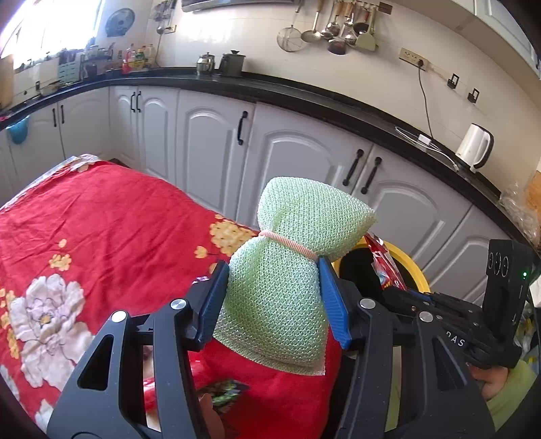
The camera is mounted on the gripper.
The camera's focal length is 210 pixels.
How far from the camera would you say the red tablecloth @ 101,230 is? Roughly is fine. 25 centimeters
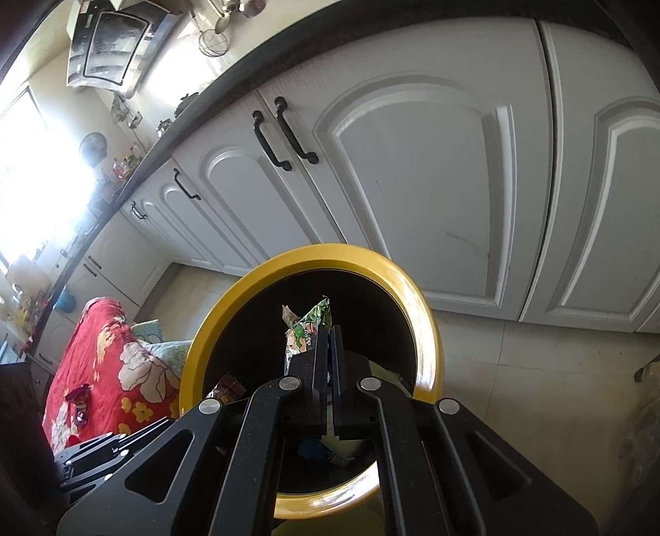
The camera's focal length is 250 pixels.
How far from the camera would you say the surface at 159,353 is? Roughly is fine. 25 centimeters
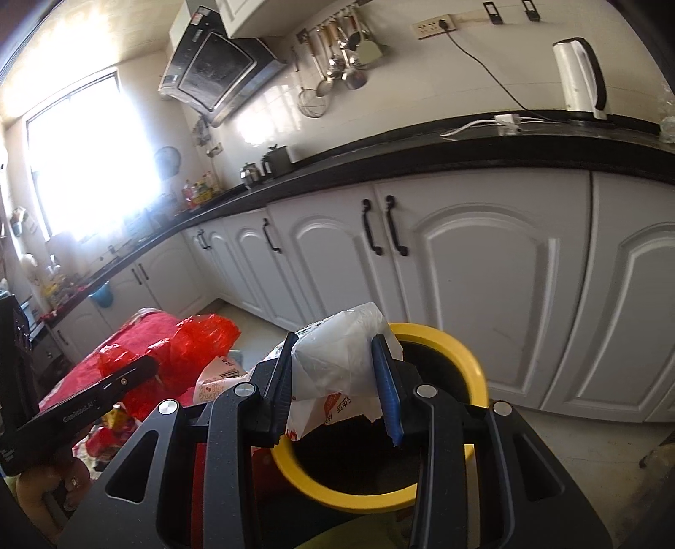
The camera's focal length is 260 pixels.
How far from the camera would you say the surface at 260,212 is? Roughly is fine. 79 centimeters
